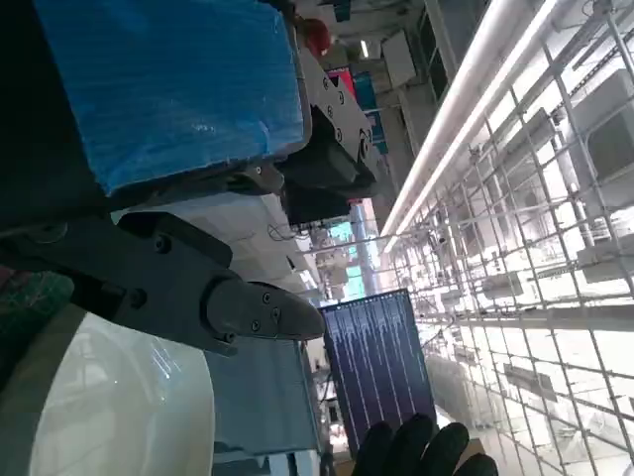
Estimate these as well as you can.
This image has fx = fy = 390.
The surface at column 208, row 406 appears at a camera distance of 421 millimetres.
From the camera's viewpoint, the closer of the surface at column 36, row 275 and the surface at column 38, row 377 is the surface at column 38, row 377.
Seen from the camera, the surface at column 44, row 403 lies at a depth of 207 millimetres.
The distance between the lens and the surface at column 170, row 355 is 415 millimetres.
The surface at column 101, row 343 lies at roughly 331 millimetres from the camera.
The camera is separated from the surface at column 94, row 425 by 308 millimetres.
